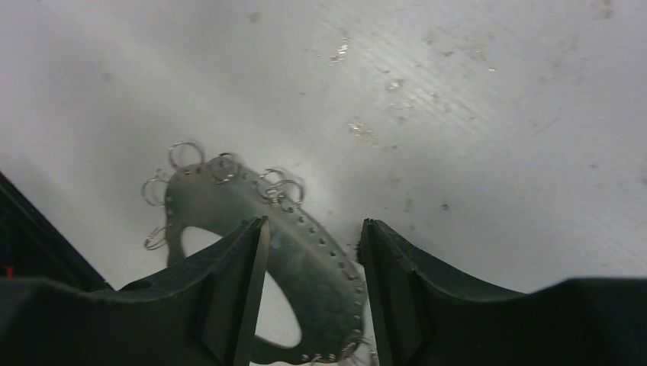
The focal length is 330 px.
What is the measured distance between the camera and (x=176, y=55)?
0.228m

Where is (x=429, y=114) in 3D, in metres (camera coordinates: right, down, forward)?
(0.062, -0.039, 0.189)

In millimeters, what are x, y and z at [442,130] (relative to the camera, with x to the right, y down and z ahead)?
(69, -29, 188)

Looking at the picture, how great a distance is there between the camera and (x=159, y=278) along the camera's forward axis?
78mm

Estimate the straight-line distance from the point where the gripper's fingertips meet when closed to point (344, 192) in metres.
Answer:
0.062

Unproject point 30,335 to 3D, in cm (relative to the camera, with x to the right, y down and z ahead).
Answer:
(-2.8, 1.5, 3.2)

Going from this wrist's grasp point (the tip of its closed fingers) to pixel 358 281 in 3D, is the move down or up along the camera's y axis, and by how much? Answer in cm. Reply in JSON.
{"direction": "down", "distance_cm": 4.5}

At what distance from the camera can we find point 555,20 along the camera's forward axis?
167 millimetres

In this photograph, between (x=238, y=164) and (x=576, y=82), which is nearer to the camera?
(x=576, y=82)

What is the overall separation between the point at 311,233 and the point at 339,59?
0.361ft

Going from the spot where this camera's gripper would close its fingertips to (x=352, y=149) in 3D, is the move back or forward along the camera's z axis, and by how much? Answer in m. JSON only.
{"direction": "forward", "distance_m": 0.054}

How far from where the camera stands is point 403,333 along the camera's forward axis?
0.260 feet

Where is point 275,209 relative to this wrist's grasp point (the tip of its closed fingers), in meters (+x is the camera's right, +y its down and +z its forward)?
(-0.027, 0.000, 0.072)

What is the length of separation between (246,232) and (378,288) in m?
0.049

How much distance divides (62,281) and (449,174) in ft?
1.024

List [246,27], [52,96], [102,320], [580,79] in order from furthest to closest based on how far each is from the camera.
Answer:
[52,96], [246,27], [580,79], [102,320]

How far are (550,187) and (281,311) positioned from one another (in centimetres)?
18.2

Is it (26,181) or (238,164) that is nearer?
(238,164)

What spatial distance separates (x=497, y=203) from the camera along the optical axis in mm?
185

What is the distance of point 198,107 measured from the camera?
8.97 inches

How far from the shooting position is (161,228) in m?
0.249

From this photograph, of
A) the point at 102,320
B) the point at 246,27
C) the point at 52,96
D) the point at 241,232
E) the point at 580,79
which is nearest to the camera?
the point at 102,320

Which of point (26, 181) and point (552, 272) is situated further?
point (26, 181)

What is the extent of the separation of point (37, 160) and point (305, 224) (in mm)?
241

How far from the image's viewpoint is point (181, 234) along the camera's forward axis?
0.245m

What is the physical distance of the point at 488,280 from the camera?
0.626 feet

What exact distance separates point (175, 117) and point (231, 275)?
180 mm
